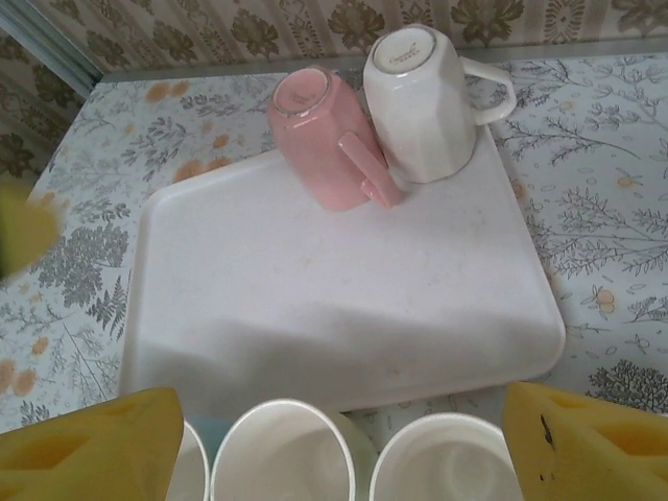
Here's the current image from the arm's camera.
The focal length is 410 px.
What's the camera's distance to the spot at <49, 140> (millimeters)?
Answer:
The distance from the camera to the spot at <49, 140> is 661 mm.
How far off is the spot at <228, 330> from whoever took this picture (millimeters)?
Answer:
The estimated depth of the spot at <228, 330> from the camera is 374 mm.
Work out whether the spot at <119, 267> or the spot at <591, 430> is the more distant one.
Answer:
Of the spot at <119, 267> and the spot at <591, 430>, the more remote from the camera is the spot at <119, 267>.
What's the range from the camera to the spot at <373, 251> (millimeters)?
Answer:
The depth of the spot at <373, 251> is 359 mm.
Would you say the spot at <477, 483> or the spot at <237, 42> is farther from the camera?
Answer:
When the spot at <477, 483> and the spot at <237, 42> are compared by camera distance, the farther is the spot at <237, 42>.
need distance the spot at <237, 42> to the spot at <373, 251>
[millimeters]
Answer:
Measured point to point, the spot at <237, 42> and the spot at <373, 251> are 371 mm apart.
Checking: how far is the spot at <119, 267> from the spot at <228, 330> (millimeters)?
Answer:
The direct distance between the spot at <119, 267> and the spot at <228, 330> works out to 176 mm.
